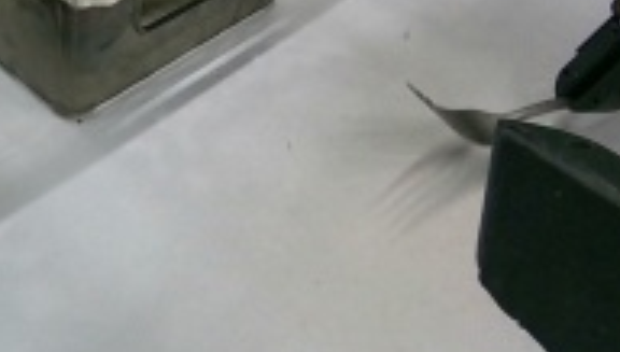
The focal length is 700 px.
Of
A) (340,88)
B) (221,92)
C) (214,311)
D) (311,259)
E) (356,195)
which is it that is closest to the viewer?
(214,311)

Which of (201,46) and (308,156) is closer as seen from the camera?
(308,156)

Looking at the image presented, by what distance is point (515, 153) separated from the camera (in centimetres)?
9.4

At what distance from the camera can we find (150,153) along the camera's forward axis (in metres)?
0.287

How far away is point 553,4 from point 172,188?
0.920 feet

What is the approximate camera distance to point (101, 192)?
0.874 ft

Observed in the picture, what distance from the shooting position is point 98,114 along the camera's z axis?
0.293 meters

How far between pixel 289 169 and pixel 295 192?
0.042ft

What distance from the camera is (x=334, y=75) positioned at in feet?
1.153

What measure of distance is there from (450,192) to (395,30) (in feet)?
0.370

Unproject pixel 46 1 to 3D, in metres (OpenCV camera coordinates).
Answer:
(-0.099, -0.066, 0.248)

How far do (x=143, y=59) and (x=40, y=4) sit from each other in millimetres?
59

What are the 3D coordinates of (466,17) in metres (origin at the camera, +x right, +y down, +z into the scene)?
(0.086, -0.090, 0.415)

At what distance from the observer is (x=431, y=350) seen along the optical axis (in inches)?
10.32

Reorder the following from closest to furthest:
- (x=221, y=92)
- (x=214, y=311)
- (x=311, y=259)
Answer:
(x=214, y=311) < (x=311, y=259) < (x=221, y=92)

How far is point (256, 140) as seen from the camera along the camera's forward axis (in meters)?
0.307

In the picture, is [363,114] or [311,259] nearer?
[311,259]

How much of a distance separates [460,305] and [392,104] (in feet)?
0.351

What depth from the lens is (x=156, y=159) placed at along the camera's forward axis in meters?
0.286

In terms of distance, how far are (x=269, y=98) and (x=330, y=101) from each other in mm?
29

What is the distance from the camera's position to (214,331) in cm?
24.2

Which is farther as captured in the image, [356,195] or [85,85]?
[356,195]

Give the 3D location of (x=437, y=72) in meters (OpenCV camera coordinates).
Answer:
(0.063, -0.053, 0.373)
